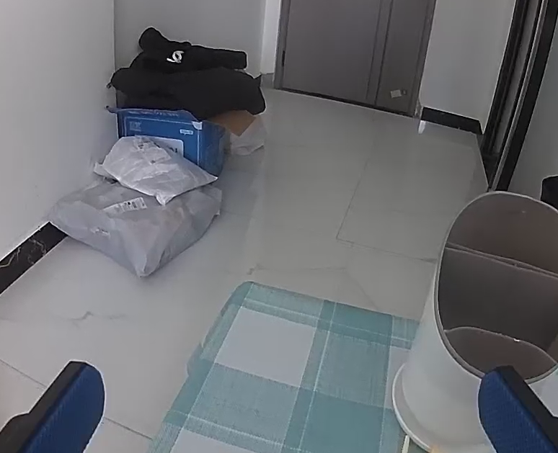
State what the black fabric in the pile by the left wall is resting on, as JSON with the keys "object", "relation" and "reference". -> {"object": "black fabric", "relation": "on", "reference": "blue box"}
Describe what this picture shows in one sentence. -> A checked teal and white cloth and a white divided container are in the foreground, with packages and dark fabric piled by a wall on a pale tiled floor behind them.
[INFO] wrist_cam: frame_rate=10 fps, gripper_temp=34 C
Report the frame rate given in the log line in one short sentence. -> The frame rate is 10 fps.
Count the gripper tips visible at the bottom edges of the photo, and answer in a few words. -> Two gripper tips.
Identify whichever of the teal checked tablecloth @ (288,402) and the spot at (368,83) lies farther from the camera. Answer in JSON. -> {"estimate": "spot at (368,83)"}
